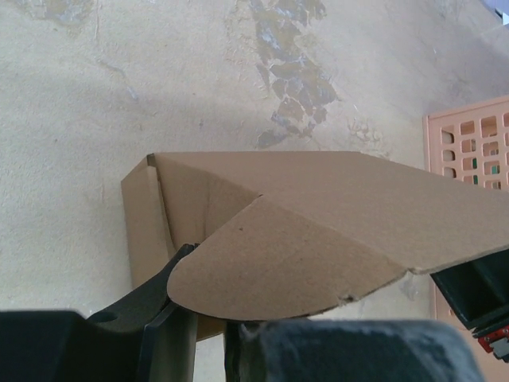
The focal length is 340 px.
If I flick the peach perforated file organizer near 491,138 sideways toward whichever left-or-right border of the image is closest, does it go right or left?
right

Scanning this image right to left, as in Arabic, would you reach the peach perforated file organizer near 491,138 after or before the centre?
before

